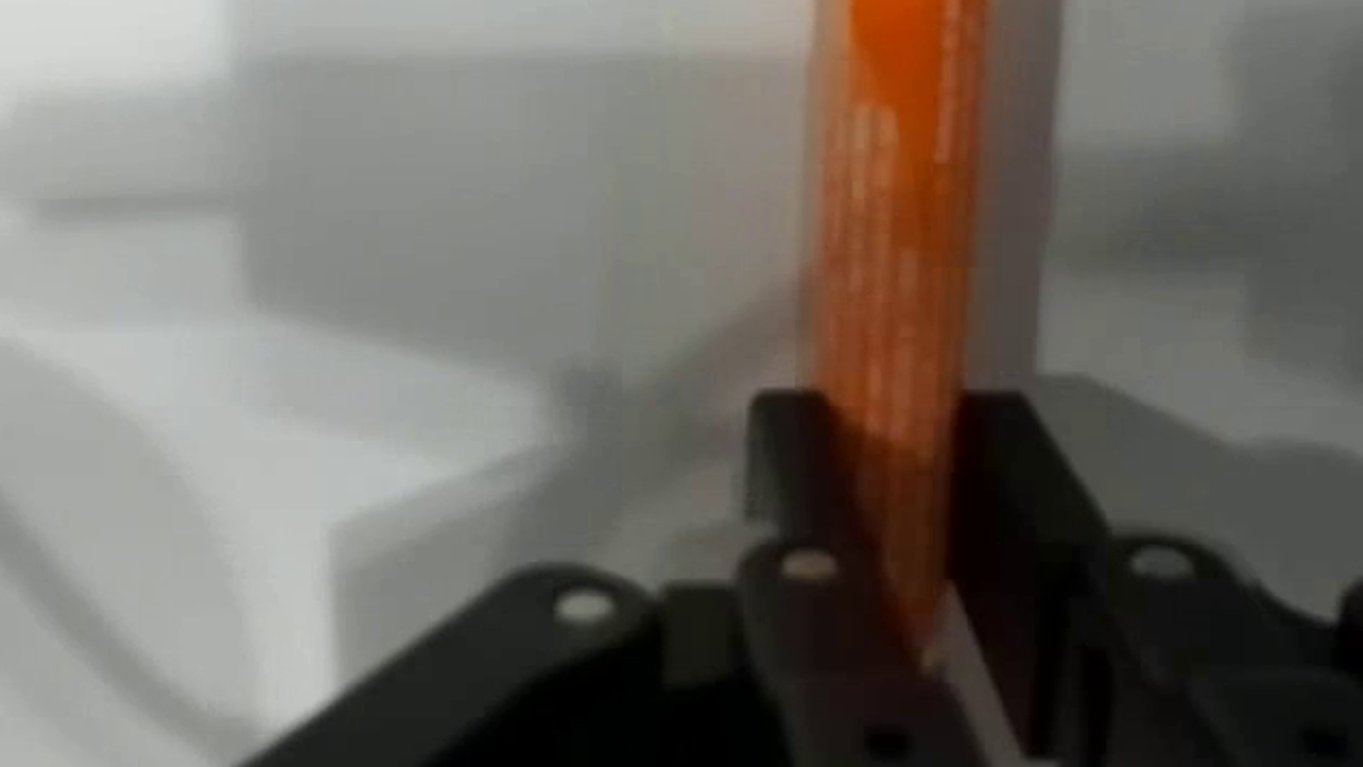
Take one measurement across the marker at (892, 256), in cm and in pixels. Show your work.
Actual size ≈ 1.7 cm
Endpoints: (812, 251), (973, 262)
Size in pixels = sqrt((973 - 812)^2 + (262 - 251)^2) = 161 px
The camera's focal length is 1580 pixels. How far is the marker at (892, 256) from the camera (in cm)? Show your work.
Depth = focal length * actual size / size in pixels = 1580 * 1.7 / 161 = 16.7 cm
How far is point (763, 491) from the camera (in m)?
0.154
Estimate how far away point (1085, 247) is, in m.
0.183
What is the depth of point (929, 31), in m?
0.156
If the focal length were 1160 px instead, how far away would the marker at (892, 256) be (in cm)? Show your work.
Depth = focal length * actual size / size in pixels = 1160 * 1.7 / 161 = 12.2 cm
